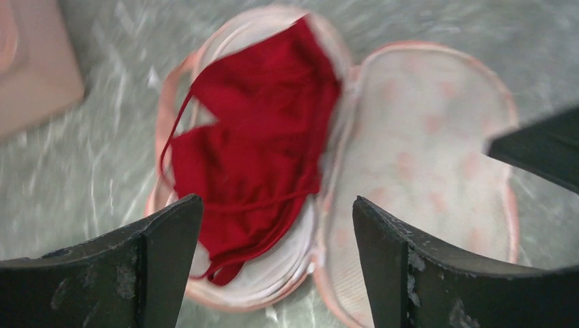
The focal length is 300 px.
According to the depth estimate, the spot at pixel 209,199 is 28.6cm from the camera.
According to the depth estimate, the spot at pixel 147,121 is 35.3cm from the camera.
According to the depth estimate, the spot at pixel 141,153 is 34.5cm from the camera.
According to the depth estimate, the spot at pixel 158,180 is 30.9cm from the camera.
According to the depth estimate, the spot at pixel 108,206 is 33.5cm from the camera.
